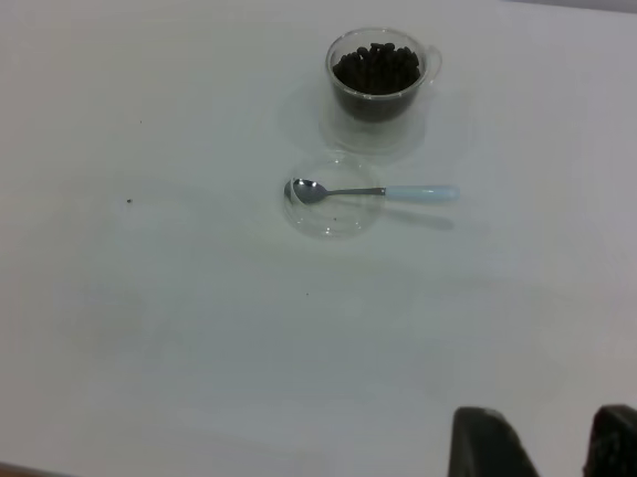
I need the width of the bowl at pixel column 365, row 107.
A) 5.8 in
B) 3.3 in
Answer: B
how far away is the spoon at pixel column 311, row 192 from the camera in this shot
A) 23.0 in
B) 11.0 in
Answer: A
How far from the camera would you say the bowl at pixel column 365, row 107 is?
A) 22.4 in
B) 35.2 in
Answer: A
